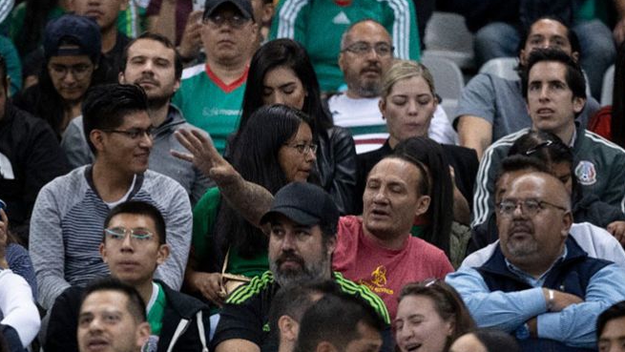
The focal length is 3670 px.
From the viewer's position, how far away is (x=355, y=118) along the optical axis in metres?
18.9

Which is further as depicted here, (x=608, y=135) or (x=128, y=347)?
(x=608, y=135)

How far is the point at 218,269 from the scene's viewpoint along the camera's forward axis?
1625cm

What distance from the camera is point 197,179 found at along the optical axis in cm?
1768

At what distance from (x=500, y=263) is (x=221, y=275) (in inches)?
59.3

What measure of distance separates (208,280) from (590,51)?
5.63m

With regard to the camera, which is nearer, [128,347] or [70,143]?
[128,347]

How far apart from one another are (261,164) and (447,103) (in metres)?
4.72

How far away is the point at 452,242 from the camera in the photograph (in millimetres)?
16456

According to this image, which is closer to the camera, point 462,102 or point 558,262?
point 558,262

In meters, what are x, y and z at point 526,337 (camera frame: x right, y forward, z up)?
(0.83, 14.19, -0.62)

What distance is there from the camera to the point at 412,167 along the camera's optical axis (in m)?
15.6

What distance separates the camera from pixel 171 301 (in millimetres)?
14449

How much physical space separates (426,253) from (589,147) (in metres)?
2.16

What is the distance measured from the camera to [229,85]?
61.7 ft

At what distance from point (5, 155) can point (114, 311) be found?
463cm

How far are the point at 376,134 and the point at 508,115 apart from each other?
68cm

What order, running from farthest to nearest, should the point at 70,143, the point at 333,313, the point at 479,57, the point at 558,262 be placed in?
the point at 479,57
the point at 70,143
the point at 558,262
the point at 333,313

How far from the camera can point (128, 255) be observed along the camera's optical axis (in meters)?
14.3

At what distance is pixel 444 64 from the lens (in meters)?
21.6

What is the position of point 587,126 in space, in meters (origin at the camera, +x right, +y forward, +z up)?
(1.42, 18.98, 0.26)

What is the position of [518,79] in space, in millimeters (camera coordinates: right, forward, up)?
(1104, 19696, 516)

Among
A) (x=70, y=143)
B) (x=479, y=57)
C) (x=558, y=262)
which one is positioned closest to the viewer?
(x=558, y=262)
